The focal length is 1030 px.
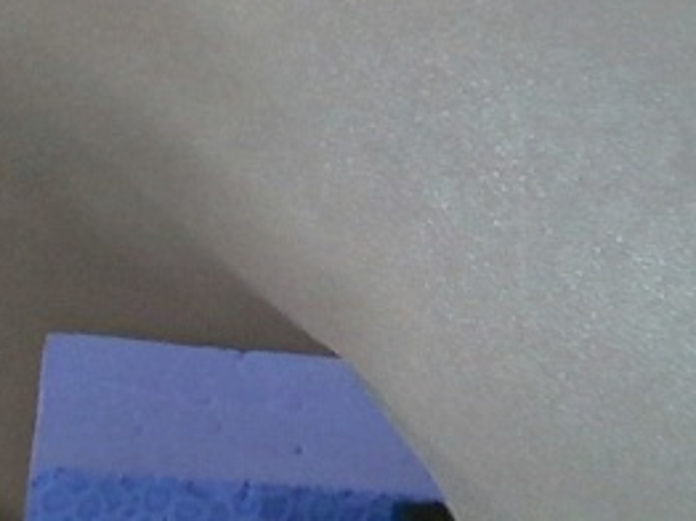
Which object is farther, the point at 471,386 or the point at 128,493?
the point at 471,386

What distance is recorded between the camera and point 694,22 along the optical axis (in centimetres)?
20.3

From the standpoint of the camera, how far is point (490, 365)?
21.3 cm

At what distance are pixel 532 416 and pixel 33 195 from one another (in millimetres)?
107

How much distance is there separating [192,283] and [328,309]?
0.027 m

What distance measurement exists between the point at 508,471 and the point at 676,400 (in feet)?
0.116

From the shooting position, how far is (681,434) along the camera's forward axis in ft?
0.729

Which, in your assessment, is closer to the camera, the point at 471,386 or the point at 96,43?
the point at 96,43

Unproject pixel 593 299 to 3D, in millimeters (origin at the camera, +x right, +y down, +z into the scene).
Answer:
(47, 7, 213)

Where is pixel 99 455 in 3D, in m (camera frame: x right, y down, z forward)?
(-0.036, 0.028, 0.148)

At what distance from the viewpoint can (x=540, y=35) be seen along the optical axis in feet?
0.653

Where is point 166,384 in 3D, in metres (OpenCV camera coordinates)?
(-0.032, 0.022, 0.181)

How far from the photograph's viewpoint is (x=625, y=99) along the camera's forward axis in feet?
0.670

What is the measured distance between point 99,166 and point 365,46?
5.5 centimetres

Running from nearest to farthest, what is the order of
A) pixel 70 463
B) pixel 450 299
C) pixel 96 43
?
pixel 70 463 < pixel 96 43 < pixel 450 299

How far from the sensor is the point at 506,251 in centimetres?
20.8

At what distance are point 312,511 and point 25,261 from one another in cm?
8.0

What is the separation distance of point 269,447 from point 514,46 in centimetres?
8.9

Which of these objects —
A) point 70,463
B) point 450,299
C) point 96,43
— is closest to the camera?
point 70,463

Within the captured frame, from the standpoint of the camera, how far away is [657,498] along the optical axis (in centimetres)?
22.5

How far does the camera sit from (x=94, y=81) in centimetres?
18.8

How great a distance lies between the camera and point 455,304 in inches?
8.23

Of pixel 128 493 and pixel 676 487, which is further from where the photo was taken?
pixel 676 487
